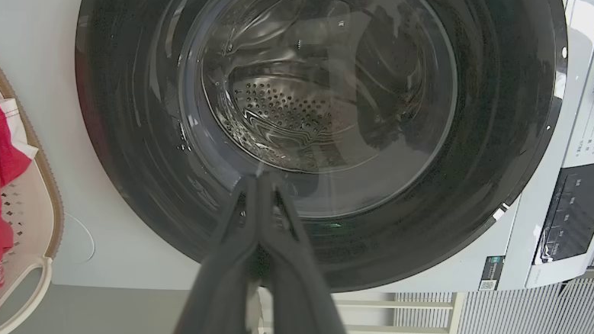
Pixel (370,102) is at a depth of 39.9 cm.
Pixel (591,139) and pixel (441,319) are 113.0 cm apart.
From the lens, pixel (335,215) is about 44.2 cm away.
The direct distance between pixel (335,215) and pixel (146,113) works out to 23.5 cm.
